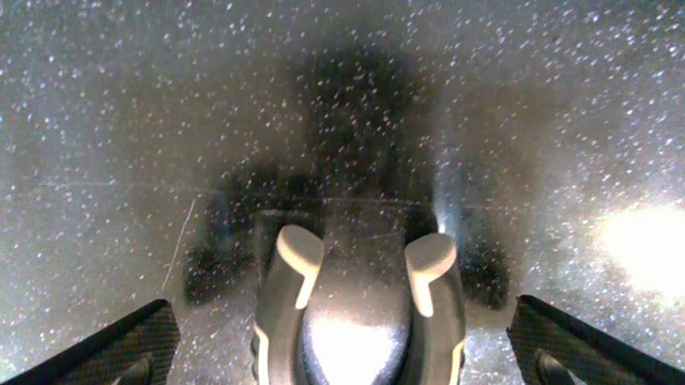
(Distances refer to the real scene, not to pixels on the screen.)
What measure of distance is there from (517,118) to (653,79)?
0.107 ft

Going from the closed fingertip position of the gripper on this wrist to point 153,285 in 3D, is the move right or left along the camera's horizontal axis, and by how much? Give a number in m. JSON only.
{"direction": "left", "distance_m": 0.054}

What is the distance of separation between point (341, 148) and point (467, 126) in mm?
32

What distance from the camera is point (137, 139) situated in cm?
9.0

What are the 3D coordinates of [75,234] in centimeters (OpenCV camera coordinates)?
(-7.4, 1.2, 9.8)

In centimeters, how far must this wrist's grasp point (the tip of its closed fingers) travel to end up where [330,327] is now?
1.1

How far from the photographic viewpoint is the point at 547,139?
88 millimetres

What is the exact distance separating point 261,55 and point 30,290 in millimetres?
99

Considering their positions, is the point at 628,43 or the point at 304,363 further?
the point at 304,363

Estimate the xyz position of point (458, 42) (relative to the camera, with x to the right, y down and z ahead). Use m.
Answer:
(0.029, -0.036, 0.082)

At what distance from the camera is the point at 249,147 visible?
0.090 m

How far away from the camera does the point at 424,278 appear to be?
0.273ft

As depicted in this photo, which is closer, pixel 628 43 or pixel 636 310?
pixel 628 43

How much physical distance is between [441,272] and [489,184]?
0.028 meters

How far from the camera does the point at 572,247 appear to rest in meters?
0.097

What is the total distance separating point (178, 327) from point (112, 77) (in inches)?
2.83

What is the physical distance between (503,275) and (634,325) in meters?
0.045

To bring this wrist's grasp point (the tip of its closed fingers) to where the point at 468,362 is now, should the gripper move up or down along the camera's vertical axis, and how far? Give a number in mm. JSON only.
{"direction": "down", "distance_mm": 17}

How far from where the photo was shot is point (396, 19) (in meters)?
0.080

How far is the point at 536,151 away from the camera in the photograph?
89mm

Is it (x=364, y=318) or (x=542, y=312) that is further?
(x=364, y=318)

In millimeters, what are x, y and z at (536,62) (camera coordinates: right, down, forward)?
(48, -31, 83)

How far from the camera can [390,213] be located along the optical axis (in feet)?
0.310

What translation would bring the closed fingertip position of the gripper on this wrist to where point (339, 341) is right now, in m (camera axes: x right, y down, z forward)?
(0.001, 0.010, 0.011)

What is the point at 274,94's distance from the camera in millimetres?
86
